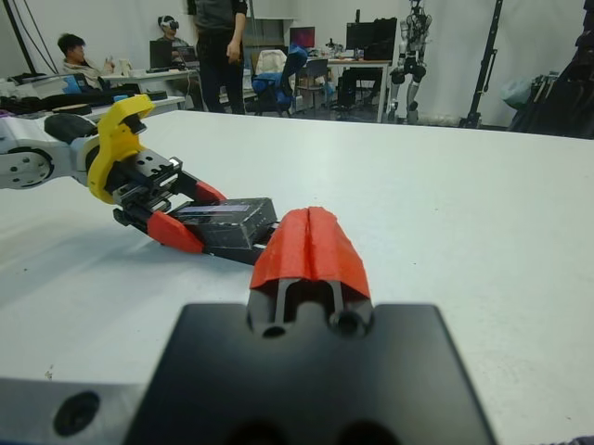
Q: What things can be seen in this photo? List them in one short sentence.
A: There is a robot arm with a gripper holding a dark block, a white table, red-tipped gripper fingers up close, and people, desks, chairs, monitors and a humanoid robot in the background.
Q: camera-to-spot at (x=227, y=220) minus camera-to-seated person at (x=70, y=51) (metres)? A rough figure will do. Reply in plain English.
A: -1.9 meters.
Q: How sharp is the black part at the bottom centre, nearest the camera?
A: Blurry and out of focus
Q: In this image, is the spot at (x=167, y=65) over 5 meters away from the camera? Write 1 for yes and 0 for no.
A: 0
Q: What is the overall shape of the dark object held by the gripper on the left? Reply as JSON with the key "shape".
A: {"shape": "rectangular block"}
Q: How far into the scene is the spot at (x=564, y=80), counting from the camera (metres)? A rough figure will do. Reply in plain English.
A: It's 1.5 meters away.
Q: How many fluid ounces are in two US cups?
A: 16 fluid ounces
